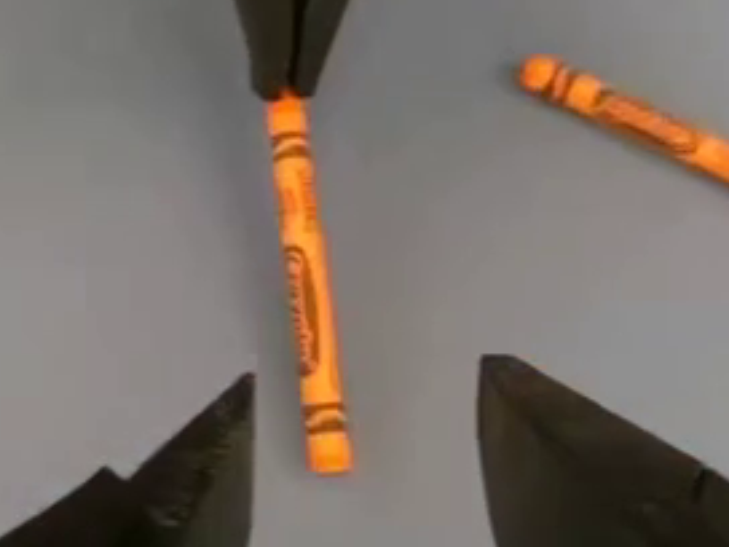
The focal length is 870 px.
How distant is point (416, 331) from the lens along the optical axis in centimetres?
20.6

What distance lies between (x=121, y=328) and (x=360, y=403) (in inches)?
2.22

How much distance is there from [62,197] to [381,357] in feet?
0.275

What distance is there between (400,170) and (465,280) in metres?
0.032

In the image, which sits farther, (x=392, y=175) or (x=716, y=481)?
(x=392, y=175)

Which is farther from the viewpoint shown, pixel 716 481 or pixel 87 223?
pixel 87 223

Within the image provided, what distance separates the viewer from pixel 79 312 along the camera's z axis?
0.191 metres

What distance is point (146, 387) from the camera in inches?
7.45

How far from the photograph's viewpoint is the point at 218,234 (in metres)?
0.204

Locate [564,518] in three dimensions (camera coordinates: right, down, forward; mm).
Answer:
(18, 22, 83)

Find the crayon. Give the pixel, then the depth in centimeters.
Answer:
(306, 285), 18.5 centimeters

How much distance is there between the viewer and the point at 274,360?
0.197m

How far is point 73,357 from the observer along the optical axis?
188mm

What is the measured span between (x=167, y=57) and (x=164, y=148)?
1.02 inches

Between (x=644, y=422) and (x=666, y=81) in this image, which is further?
(x=666, y=81)

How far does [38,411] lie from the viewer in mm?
183

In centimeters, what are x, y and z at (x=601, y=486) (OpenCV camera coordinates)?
(1.9, 1.8, 7.5)

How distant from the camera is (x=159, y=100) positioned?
0.696 feet
